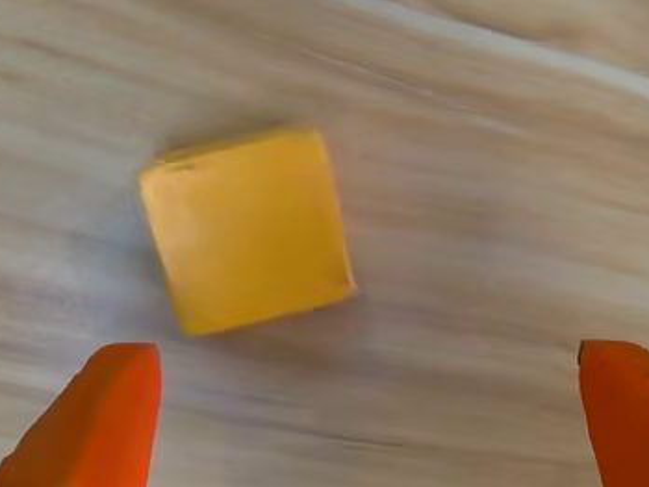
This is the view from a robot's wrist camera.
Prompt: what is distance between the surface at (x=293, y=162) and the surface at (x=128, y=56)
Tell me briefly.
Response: About 6.0 centimeters.

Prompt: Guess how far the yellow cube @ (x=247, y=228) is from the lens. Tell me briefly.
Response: About 16.1 centimeters.

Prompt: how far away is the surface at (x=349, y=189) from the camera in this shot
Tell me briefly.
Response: I'd estimate 20.2 centimeters.

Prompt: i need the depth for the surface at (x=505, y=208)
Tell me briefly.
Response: Approximately 20.8 centimeters.

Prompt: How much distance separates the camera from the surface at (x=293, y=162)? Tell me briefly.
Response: That's 15.9 centimeters.

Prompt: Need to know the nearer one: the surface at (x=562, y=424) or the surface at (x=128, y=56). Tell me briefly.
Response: The closer one is the surface at (x=128, y=56).

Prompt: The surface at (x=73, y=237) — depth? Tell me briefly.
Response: I'd say 19.5 centimeters.

